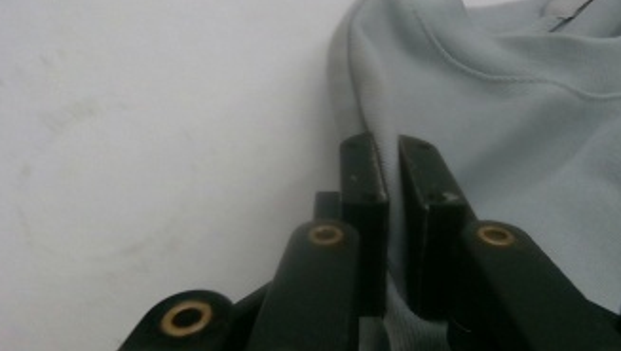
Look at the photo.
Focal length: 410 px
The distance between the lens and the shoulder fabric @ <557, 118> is 11.1cm.
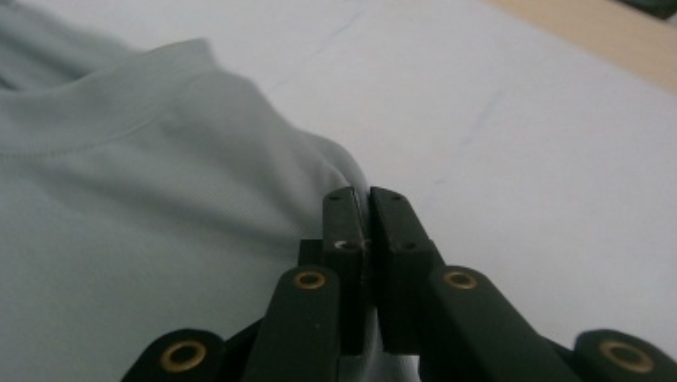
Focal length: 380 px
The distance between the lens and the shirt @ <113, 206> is 9.7cm.
